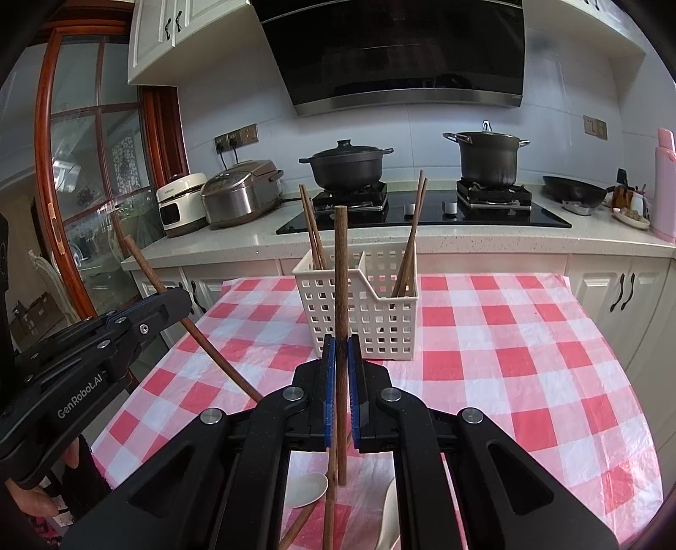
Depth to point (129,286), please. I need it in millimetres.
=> About 1035 mm from the camera.
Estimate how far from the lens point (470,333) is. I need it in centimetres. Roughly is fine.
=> 37 cm.
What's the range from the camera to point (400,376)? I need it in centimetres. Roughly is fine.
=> It's about 32 cm away.
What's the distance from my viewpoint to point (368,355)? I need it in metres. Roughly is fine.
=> Point (368,355) sits about 0.35 m away.
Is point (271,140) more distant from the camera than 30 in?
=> yes
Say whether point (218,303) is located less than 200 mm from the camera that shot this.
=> no
